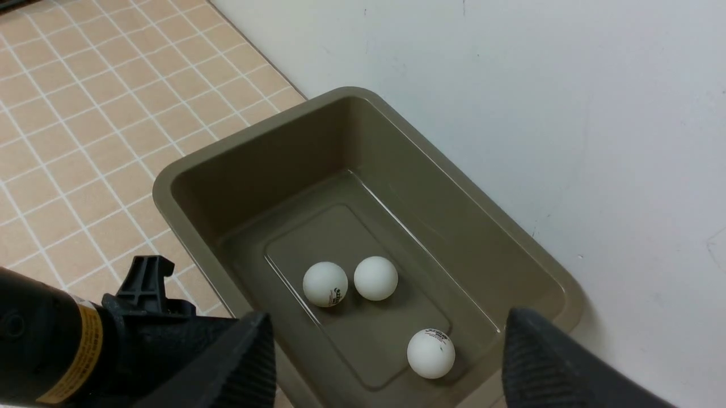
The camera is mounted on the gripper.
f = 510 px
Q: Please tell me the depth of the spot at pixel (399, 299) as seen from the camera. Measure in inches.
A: About 19.1 in
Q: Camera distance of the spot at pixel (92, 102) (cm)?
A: About 57.9 cm
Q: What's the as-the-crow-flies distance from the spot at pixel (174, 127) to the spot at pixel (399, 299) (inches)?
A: About 12.5 in
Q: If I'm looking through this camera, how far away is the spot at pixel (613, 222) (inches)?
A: About 14.3 in
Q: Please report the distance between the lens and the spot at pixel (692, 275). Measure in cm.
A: About 33.4 cm
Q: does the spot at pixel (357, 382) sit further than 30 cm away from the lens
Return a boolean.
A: True
